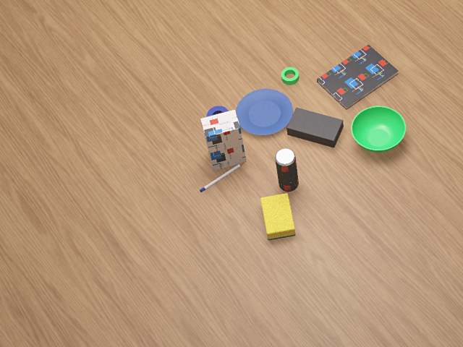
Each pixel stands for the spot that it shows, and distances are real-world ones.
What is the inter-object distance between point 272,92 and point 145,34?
457 mm

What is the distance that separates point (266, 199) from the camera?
2.827 m

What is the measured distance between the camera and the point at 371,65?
120.16 inches

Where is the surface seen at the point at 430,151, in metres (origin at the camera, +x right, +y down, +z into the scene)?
(0.531, -0.059, 2.891)

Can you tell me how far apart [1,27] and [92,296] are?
0.999 metres

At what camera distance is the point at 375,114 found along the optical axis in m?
2.944

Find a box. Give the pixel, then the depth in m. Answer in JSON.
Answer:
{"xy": [315, 127], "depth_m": 2.934}

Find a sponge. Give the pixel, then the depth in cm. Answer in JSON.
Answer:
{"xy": [278, 216], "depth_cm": 279.4}

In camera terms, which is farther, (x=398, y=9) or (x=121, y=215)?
(x=398, y=9)

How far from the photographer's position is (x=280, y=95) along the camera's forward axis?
303.3 cm

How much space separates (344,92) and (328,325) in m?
0.700

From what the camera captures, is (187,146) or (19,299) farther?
(187,146)

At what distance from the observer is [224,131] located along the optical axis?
2.807m

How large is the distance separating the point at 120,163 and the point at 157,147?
11.1 centimetres

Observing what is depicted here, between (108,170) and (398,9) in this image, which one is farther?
(398,9)

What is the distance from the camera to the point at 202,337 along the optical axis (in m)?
2.672

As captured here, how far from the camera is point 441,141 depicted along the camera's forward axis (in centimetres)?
290.5

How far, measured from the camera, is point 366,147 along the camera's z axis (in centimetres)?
286.2

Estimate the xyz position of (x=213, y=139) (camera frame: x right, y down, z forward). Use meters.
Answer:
(-0.046, -0.089, 2.819)
